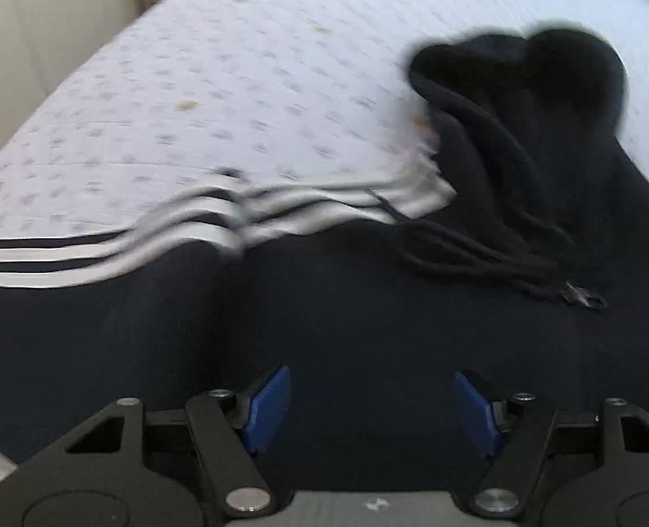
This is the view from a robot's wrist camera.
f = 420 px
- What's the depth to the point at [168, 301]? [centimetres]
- 20.0 cm
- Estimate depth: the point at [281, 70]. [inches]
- 16.5 in
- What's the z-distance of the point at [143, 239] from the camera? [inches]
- 9.9 in
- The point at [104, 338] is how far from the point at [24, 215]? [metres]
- 0.201 m
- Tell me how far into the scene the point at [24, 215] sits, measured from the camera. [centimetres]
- 31.3 cm
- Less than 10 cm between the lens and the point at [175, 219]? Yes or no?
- no
